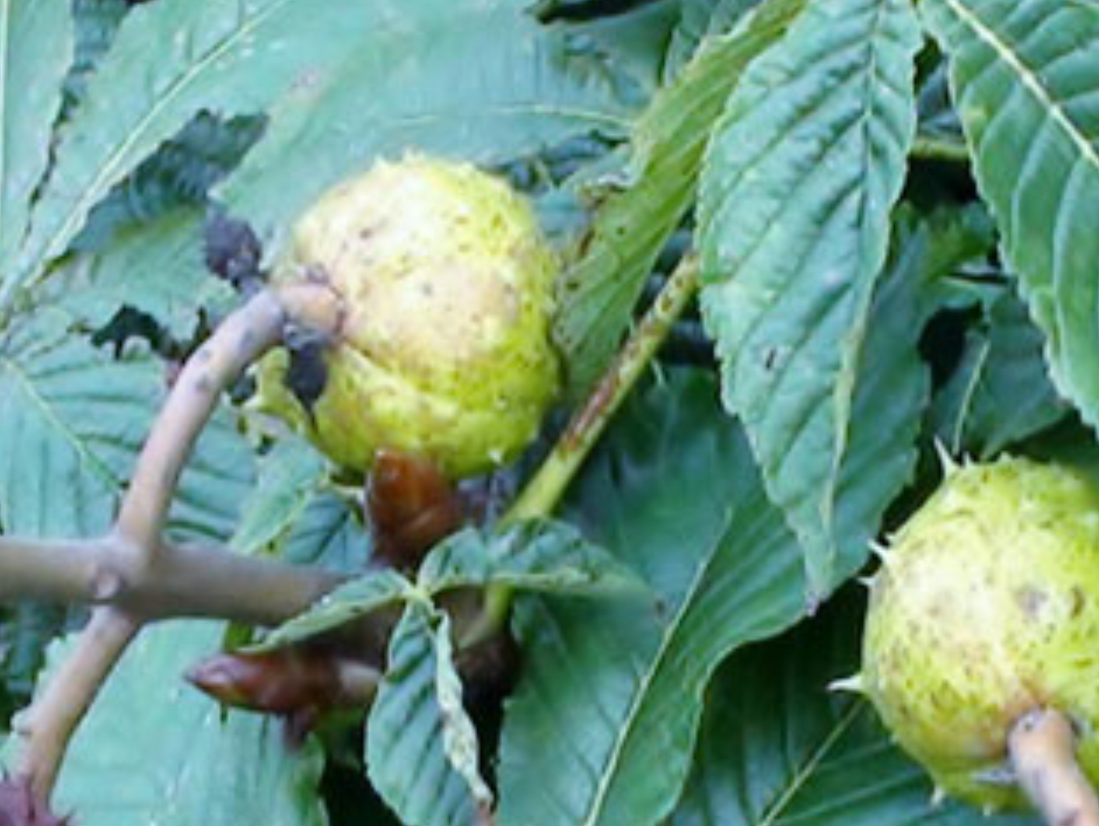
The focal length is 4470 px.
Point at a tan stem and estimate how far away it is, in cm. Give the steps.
Location: (159, 505)
Edges: (26, 778), (271, 288)
Span in pixels = √((271 − 26)² + (778 − 288)²) = 548 px
Physical span ≈ 7.6 cm
Depth = focal length × physical span / span in pixels = 4470 × 7.6 / 548 = 62.0 cm
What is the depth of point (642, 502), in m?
0.692
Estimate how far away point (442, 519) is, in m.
0.668
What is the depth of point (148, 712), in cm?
71.3
